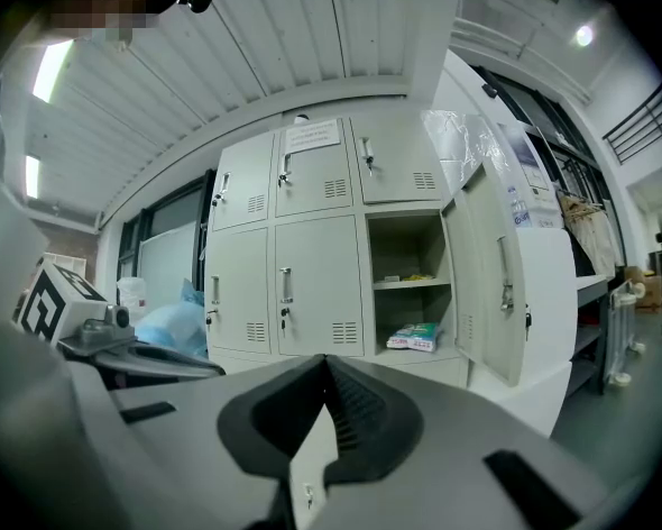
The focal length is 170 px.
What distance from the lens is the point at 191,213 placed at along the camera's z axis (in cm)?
166.8

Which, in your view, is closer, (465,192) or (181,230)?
(465,192)

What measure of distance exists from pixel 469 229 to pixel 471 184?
103 millimetres

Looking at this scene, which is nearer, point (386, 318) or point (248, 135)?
point (386, 318)

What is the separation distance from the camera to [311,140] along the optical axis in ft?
1.907

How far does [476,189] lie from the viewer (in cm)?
29.1

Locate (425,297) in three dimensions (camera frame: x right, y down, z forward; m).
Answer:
(0.469, 0.155, 0.770)

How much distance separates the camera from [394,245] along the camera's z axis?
34.43 inches

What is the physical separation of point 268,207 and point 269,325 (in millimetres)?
404

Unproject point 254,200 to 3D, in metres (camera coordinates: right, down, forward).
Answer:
(-0.286, -0.244, 0.582)

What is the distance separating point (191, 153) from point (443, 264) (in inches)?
98.81

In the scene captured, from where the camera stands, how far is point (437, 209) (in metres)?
0.472

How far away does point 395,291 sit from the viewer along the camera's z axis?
85.0 centimetres

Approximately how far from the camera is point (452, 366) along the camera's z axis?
1.291 ft

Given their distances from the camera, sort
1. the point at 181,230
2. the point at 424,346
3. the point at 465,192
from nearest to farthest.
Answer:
the point at 465,192 < the point at 424,346 < the point at 181,230

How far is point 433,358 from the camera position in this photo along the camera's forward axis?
408 millimetres

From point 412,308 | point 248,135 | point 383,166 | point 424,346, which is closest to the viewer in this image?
point 424,346

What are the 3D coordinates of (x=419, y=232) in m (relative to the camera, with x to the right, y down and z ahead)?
(0.421, -0.155, 0.759)

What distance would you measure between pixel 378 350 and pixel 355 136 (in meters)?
0.749

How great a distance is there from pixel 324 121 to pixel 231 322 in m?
0.864

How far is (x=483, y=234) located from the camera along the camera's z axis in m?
0.293

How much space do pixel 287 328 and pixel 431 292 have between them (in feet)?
2.058

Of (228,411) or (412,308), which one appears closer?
(228,411)
